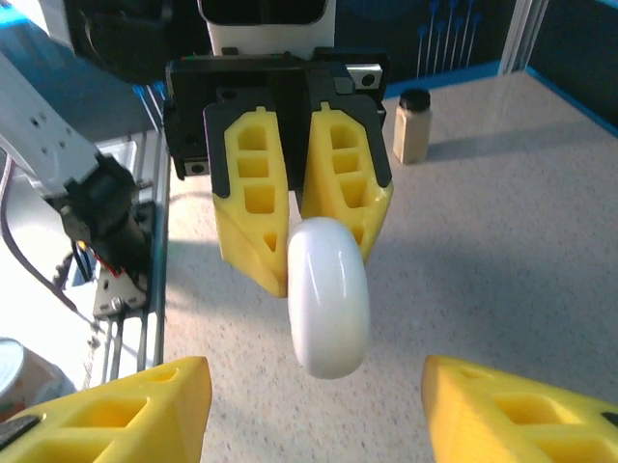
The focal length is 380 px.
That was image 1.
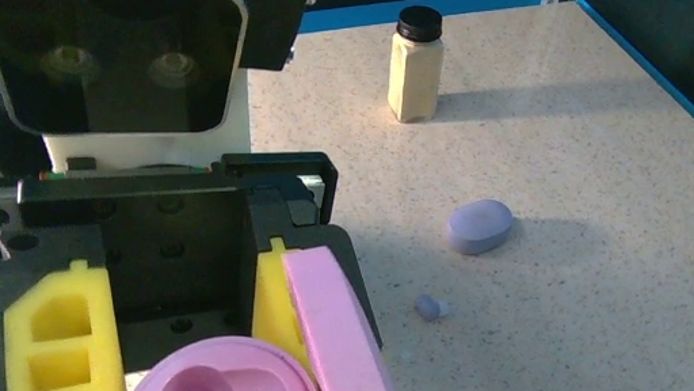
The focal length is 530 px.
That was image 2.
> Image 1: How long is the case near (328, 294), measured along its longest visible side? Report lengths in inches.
1.8 in
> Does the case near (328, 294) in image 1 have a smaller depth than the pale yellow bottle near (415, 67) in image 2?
yes
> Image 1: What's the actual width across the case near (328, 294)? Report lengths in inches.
0.9 in
